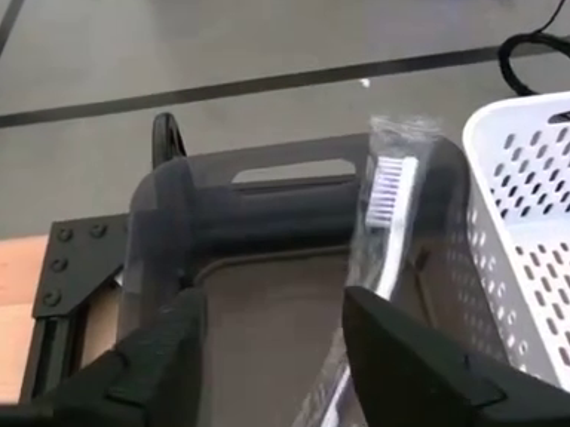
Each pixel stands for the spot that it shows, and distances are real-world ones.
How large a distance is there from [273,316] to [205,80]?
61.16 inches

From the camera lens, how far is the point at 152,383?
62 millimetres

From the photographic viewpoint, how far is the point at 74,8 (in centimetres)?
205.0

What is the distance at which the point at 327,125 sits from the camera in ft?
4.981

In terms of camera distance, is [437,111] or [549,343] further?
[437,111]

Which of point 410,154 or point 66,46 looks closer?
point 410,154

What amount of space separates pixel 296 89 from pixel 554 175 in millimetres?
1439

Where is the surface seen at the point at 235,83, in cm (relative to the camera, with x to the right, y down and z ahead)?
(-17.6, -45.0, 166.2)

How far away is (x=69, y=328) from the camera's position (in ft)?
0.744

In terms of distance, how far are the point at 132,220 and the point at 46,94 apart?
1.803 m

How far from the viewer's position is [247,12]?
1.905 m

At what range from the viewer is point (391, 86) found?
1596 millimetres

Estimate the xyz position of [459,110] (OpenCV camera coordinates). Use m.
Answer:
(0.513, -0.308, 1.506)

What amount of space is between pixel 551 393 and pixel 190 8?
6.987 feet

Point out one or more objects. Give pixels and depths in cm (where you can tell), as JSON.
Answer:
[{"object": "grey basket", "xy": [253, 208], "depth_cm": 23.4}, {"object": "clear wrapper", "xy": [383, 202]}]

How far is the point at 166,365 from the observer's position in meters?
0.067

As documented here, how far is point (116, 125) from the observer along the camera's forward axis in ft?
5.219

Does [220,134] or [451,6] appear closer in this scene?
[220,134]
